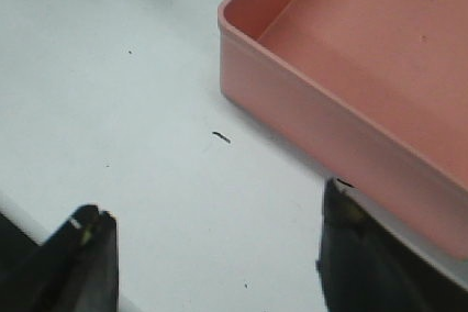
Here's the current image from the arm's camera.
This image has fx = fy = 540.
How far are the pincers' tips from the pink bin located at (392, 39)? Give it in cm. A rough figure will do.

38 cm

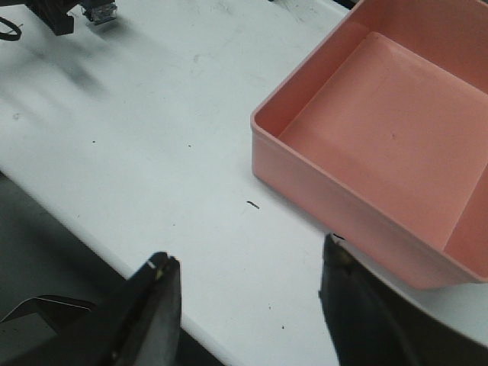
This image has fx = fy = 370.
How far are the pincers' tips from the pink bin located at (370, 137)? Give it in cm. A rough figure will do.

38 cm

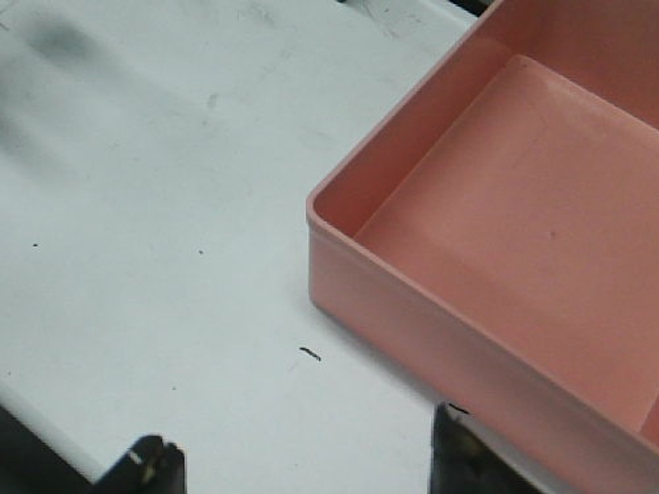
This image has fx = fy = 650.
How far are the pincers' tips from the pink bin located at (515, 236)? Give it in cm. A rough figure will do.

38 cm

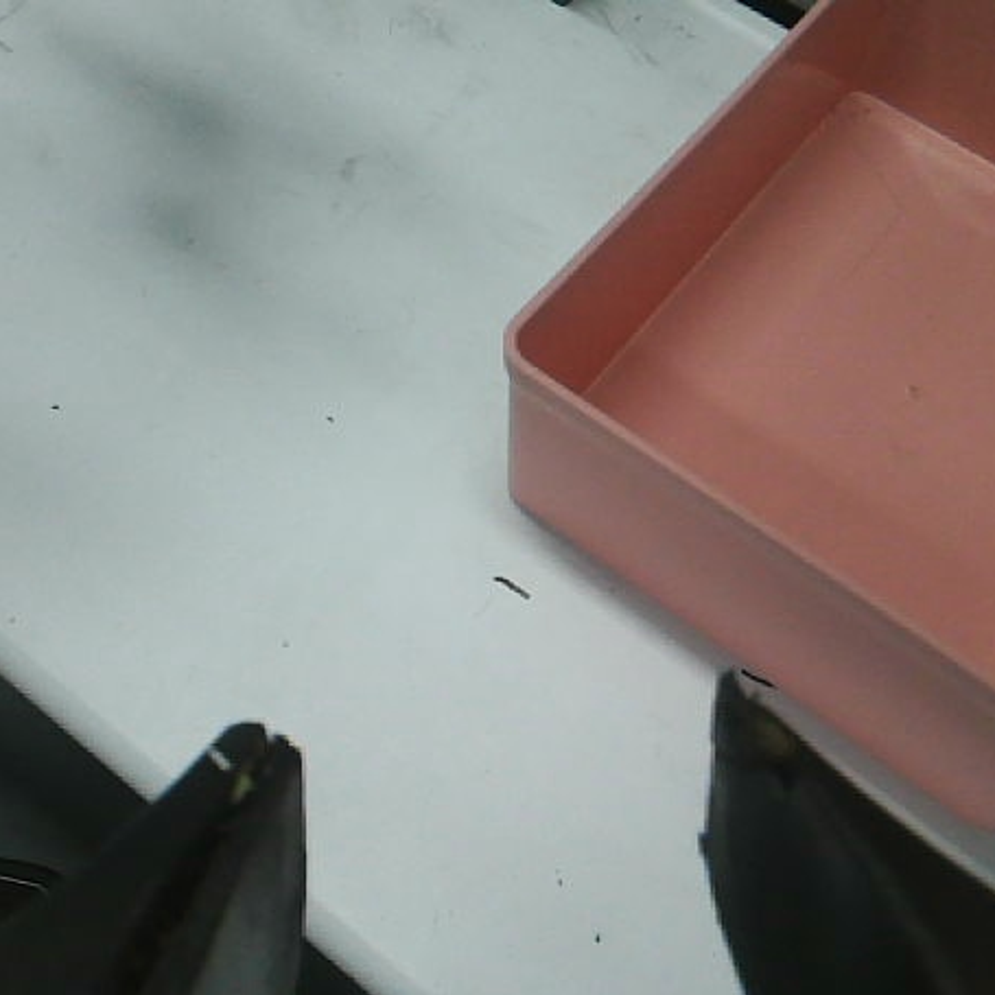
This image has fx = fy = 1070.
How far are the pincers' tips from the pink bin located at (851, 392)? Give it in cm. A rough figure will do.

38 cm

